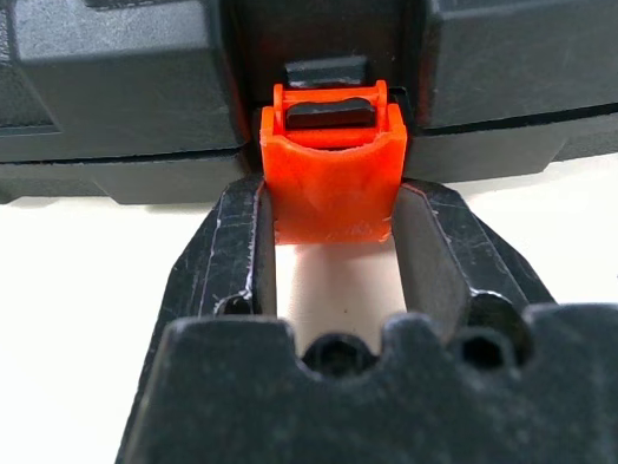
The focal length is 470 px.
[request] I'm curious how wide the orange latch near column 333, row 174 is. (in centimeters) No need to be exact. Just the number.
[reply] 3
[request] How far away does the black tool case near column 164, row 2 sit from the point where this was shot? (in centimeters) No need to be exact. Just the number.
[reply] 8
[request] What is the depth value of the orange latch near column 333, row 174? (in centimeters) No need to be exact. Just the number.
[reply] 10
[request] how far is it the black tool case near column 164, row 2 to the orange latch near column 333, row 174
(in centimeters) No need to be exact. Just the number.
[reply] 5
